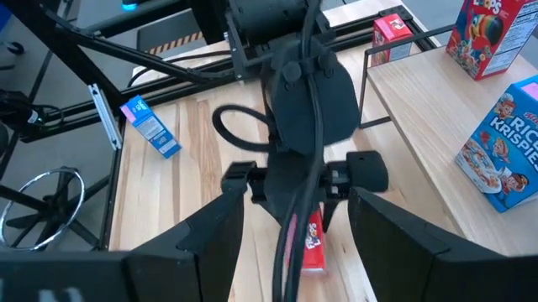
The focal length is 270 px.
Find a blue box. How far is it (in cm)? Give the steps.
Pixel: (137, 111)
Edge pixels: (128, 101), (173, 154)
Size in the image = √((173 - 128)² + (154 - 101)²) = 70 px
Physical size ≈ 13.6 cm
Depth = focal length · physical size / size in the image = 270 · 13.6 / 70 = 52.5 cm
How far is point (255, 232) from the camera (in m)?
0.469
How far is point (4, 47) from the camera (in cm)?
278.2
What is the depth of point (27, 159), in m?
1.920
